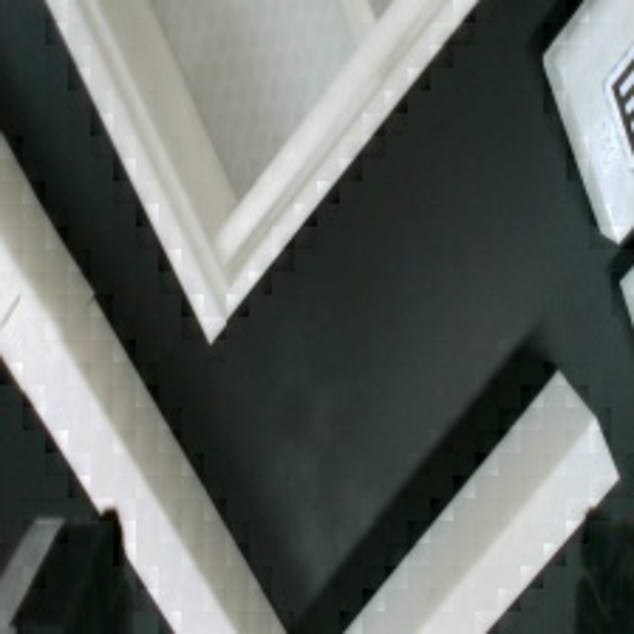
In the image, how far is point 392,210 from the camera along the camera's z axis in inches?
7.72

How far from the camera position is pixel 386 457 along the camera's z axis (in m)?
0.215

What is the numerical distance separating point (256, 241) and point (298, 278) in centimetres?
5.9

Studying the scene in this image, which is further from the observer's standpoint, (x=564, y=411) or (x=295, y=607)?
(x=295, y=607)

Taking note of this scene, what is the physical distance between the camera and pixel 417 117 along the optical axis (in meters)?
0.190

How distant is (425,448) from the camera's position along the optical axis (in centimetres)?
21.5

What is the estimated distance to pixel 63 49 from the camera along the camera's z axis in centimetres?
18.1

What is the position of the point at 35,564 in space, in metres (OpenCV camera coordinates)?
(-0.044, 0.022, 0.069)

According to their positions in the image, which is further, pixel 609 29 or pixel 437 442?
pixel 437 442

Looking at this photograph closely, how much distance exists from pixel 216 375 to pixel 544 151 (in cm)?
15.6

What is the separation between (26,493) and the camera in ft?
0.698

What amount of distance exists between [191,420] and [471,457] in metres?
0.134

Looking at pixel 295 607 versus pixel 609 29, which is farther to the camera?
pixel 295 607

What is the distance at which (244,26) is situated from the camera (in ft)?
0.595

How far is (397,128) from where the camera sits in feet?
0.624

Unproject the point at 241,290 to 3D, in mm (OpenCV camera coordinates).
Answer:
(-25, -4, 141)

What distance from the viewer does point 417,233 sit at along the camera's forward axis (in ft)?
0.650

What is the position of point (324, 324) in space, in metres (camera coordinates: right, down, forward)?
(0.001, 0.003, 0.203)

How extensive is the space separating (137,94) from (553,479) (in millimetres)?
177

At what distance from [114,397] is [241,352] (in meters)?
0.053
